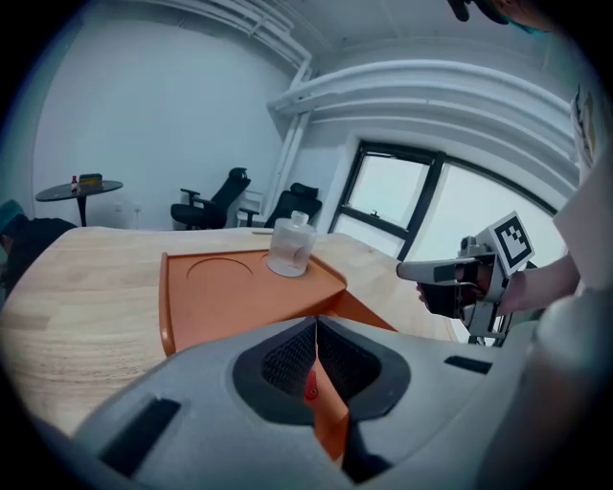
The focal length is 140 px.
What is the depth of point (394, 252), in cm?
137.6
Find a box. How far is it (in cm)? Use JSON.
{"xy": [230, 297], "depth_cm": 13.6}
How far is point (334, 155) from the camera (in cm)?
146.3
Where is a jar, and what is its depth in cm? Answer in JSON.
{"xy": [290, 246], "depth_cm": 19.1}
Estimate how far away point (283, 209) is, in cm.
157.0
